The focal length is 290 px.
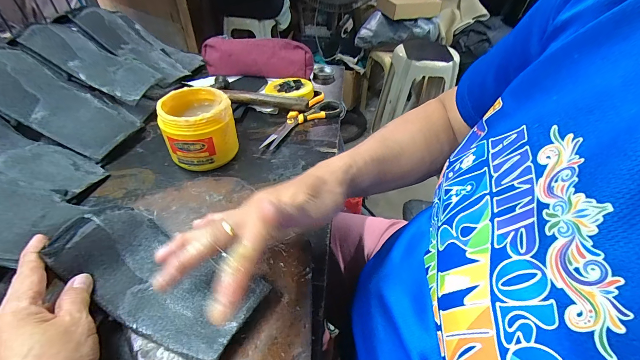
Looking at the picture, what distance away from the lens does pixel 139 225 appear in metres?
0.29

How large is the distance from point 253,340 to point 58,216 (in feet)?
0.86

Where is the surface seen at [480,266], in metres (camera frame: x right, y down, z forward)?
(0.092, 0.050, 0.168)

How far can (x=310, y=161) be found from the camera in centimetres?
43.9

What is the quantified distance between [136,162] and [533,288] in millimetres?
477

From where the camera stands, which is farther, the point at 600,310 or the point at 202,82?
the point at 202,82

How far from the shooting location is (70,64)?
451 millimetres

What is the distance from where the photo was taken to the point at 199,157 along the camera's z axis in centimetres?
38.9

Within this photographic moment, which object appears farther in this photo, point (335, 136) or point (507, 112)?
point (335, 136)

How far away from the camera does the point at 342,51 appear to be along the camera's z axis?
1520mm

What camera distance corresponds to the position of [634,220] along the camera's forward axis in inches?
4.67

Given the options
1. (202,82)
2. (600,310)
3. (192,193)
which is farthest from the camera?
(202,82)

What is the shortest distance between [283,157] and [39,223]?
290 mm

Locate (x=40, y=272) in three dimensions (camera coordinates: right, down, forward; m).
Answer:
(-0.221, 0.073, 0.231)

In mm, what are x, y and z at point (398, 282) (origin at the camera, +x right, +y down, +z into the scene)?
(70, 91, 259)

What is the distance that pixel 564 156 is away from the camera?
15.5 cm

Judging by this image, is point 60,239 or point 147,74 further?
point 147,74

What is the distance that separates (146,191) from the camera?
384 millimetres

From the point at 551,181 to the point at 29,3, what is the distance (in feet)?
7.54

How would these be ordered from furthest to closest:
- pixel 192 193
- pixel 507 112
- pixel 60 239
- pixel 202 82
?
pixel 202 82, pixel 192 193, pixel 60 239, pixel 507 112

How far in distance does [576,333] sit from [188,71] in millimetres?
676

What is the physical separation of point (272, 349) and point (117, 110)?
42.9 cm

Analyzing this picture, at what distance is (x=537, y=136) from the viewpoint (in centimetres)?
17.5
